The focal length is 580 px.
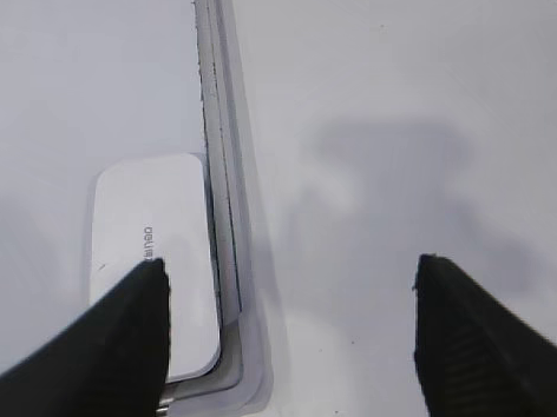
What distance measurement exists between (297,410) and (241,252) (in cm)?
9.1

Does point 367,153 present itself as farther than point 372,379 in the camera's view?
Yes

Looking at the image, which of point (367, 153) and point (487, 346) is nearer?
point (487, 346)

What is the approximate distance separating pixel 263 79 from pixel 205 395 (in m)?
0.233

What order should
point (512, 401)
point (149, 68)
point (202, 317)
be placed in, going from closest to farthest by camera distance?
point (512, 401), point (202, 317), point (149, 68)

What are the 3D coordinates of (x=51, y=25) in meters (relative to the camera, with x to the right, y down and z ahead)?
(-0.181, -0.147, 0.463)

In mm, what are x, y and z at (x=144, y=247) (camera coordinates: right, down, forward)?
(-70, 20, 306)

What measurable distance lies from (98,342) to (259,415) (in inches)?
8.90

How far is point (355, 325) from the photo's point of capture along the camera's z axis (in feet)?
1.046

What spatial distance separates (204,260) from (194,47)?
0.201 meters

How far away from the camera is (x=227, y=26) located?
0.461 meters

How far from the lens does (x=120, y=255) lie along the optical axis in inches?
11.97

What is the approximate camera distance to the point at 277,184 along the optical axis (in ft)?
1.225

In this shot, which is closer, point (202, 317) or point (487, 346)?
point (487, 346)

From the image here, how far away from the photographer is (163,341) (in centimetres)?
11.7

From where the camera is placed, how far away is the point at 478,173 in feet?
1.202

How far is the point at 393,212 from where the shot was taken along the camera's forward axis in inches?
13.99

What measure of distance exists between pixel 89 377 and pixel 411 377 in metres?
0.249

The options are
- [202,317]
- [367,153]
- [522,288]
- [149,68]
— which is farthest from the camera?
[149,68]

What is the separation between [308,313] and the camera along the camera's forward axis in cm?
32.4

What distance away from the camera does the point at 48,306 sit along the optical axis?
12.94 inches

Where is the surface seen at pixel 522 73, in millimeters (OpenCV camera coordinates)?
(176, -98, 411)
